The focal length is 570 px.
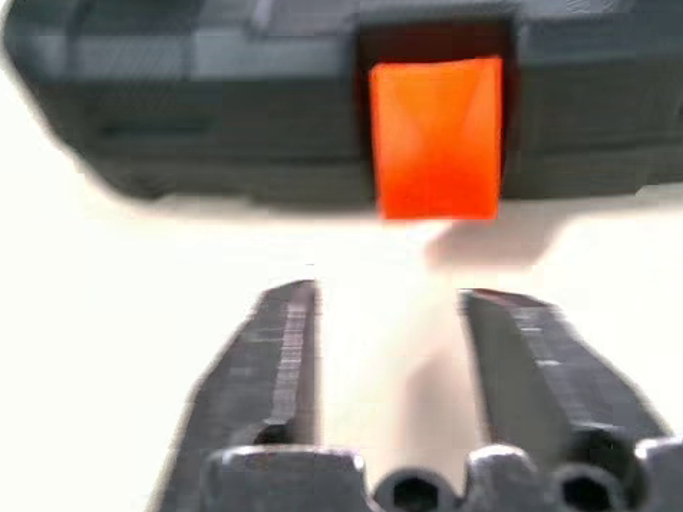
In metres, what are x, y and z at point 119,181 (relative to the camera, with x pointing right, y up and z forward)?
(-0.067, 0.023, 0.174)

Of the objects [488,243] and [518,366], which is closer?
[518,366]

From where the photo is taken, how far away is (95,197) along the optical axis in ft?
0.627

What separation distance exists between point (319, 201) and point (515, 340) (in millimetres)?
99

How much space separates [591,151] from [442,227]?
42 mm

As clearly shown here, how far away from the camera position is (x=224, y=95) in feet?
0.464

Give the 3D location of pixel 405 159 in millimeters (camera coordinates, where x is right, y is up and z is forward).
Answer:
(15, 22, 132)

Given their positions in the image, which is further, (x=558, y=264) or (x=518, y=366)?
(x=558, y=264)

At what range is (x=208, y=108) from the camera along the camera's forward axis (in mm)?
145

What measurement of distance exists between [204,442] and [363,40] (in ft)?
0.317

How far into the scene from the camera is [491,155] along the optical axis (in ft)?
0.426

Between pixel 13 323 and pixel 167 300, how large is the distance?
4.8 cm

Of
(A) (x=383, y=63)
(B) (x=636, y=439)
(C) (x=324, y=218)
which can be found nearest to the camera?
(B) (x=636, y=439)

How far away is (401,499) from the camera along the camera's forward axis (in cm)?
5.9

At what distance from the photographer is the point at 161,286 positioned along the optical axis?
16.5 cm

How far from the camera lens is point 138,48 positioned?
144 mm

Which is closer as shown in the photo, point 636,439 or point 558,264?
point 636,439

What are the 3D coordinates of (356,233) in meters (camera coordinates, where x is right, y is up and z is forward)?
(0.004, 0.006, 0.162)

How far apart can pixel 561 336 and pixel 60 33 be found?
14.3 centimetres

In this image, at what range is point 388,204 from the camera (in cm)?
13.7

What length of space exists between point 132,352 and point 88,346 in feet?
0.047

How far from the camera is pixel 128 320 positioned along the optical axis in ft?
0.527

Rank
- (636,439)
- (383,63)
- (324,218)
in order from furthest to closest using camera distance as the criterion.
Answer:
1. (324,218)
2. (383,63)
3. (636,439)
